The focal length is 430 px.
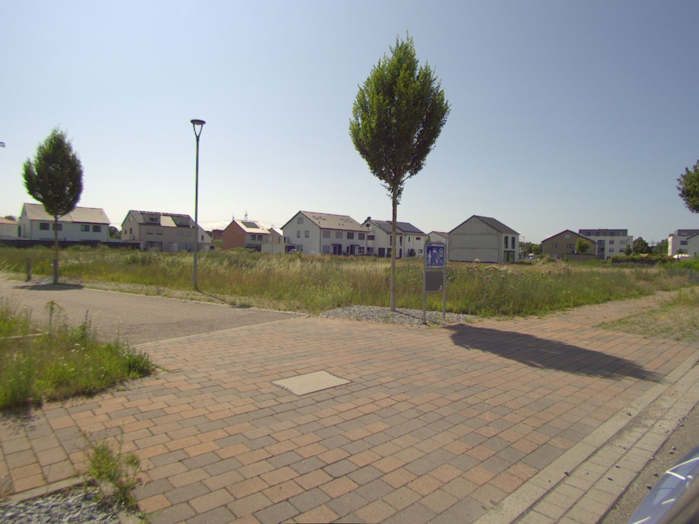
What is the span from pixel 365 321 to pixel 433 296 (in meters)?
3.17

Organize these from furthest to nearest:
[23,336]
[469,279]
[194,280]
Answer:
[194,280]
[469,279]
[23,336]

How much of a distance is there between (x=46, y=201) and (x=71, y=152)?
232 centimetres

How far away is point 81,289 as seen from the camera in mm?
13827

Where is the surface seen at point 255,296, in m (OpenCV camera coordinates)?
(-2.72, 0.97, 12.50)

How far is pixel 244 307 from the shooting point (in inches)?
420

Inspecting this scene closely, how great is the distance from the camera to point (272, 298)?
12098mm

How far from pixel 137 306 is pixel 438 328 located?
6752 mm

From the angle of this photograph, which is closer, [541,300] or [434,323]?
[434,323]

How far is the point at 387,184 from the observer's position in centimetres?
1017

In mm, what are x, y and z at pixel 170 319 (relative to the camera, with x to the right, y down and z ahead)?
(-3393, 1046, 8085)

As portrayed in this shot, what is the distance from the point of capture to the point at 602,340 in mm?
7745

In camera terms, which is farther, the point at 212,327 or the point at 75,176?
the point at 75,176

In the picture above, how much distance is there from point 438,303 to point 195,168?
917 cm

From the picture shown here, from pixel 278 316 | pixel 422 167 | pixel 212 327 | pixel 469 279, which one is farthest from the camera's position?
pixel 469 279

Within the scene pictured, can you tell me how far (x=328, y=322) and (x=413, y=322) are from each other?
1652 mm

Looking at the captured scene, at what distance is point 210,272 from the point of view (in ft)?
50.9

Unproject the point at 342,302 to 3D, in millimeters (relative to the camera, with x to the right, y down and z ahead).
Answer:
(-181, 1017, 11247)

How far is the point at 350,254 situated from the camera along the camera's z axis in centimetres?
7498

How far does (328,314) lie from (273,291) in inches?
164

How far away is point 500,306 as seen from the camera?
10397mm

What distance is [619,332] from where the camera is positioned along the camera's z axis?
28.1 ft
